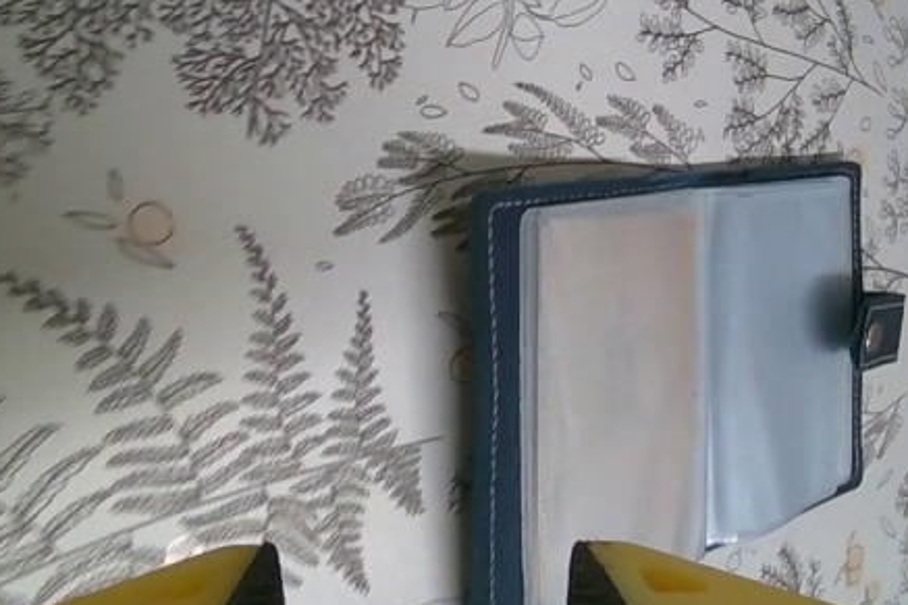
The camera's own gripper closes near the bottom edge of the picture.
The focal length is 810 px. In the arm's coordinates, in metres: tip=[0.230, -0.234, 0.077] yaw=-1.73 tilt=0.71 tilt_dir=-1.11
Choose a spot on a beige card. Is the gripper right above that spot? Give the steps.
Beige card: pixel (618, 364)
Spot straight below the gripper: (224, 457)
Offset right in the picture ≈ 0.090 m
Offset up in the picture ≈ 0.009 m
Picture right, in the arm's axes = (cos(yaw), sin(yaw)) = (cos(-1.73), sin(-1.73)) = (-0.159, -0.987)
Picture up, in the arm's axes = (-sin(yaw), cos(yaw)) = (0.987, -0.159)
Move = offset right × picture right + offset up × picture up = 0.090 × (-0.159, -0.987) + 0.009 × (0.987, -0.159) = (-0.005, -0.090) m
Goal = tip + move = (0.230, -0.234) + (-0.005, -0.090) = (0.225, -0.324) m
Length of the move = √((-0.005)² + (-0.090)²) = 0.090 m
Lined up (within 0.02 m)? 0.090 ≥ 0.02, so no
